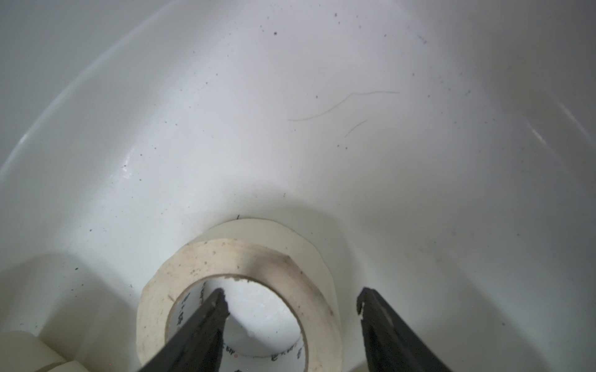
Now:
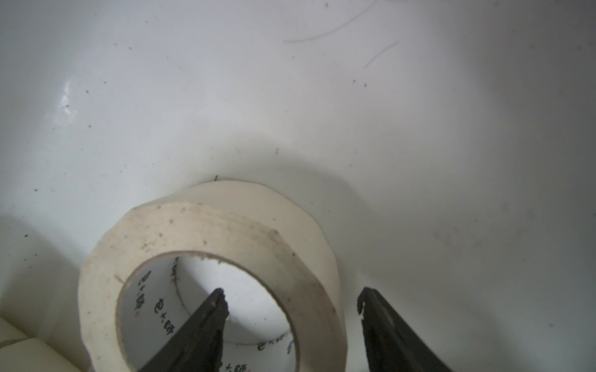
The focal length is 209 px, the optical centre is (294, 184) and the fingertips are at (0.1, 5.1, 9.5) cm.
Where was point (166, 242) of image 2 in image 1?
[209, 268]
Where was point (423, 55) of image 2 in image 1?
[384, 129]
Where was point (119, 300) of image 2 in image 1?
[170, 315]
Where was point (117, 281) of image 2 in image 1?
[169, 300]
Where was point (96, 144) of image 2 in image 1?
[144, 193]
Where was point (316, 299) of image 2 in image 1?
[319, 305]
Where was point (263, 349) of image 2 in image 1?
[276, 359]
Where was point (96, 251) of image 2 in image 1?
[155, 277]
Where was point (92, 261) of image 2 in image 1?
[152, 285]
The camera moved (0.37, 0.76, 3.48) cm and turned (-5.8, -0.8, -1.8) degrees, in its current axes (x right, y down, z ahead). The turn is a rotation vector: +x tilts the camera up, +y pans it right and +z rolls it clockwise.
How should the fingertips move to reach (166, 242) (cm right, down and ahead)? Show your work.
Same point in image 1: (209, 268)
Lens distortion: small
Corrected for the turn = (209, 268) rotated by (5.8, 0.8, 1.8) degrees = (213, 241)
Disparity in x = 213 - 166 = 47 px
Pixels from centre = 213 - 294 = -81 px
Depth = (focal length × move right - pixels from centre × move ahead) / disparity = (209 × 0.37 - (-81) × 3.48) / 47 = (77.33 - (-281.88)) / 47 = 359.21 / 47 = 7.6 cm
Right of the camera = (x - centre x) × depth / focal length = (166 - 294) × 7.6 / 209 = -4.7 cm
Down from the camera = (y - centre y) × depth / focal length = (242 - 184) × 7.6 / 209 = 2.1 cm
From the fingertips = (right, down, depth) - fingertips = (-4.7, 2.1, 7.6) - (0.1, 5.1, 9.5) = (-4.8, -3.0, -1.9) cm
Is that point where the fingertips would close? no
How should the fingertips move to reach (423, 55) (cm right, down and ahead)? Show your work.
Same point in image 1: (384, 129)
Lens distortion: small
Corrected for the turn = (384, 129) rotated by (5.8, 0.8, 1.8) degrees = (393, 108)
Disparity in y = 108 - 55 = 53 px
Pixels from centre = 108 - 184 = -76 px
Depth = (focal length × move down - pixels from centre × move ahead) / disparity = (209 × 0.76 - (-76) × 3.48) / 53 = (158.84 - (-264.48)) / 53 = 423.32 / 53 = 8.0 cm
Right of the camera ≈ 4.9 cm
Down from the camera ≈ -4.6 cm
From the fingertips = (right, down, depth) - fingertips = (4.9, -4.6, 8.0) - (0.1, 5.1, 9.5) = (4.8, -9.7, -1.5) cm
Is that point where the fingertips would close? no
